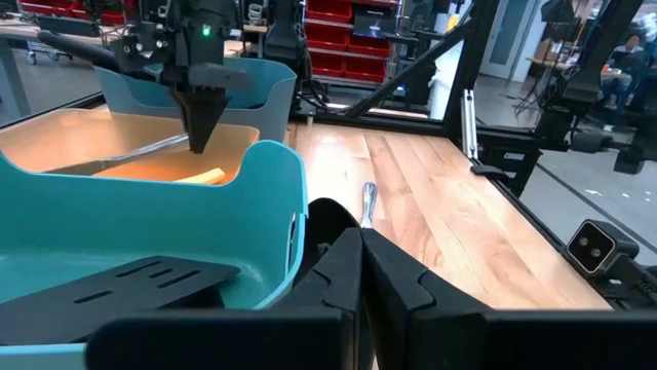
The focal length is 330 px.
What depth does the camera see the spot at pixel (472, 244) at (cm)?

It's about 39.1 cm away.

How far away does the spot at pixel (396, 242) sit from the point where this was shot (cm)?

37.7 cm, roughly.

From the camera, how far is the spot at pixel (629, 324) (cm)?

3.4 cm, roughly.

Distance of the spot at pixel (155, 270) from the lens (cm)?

Approximately 26.5 cm.

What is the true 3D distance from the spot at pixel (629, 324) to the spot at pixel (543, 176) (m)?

Around 3.623 m.

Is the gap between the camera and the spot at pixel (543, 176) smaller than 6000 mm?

Yep

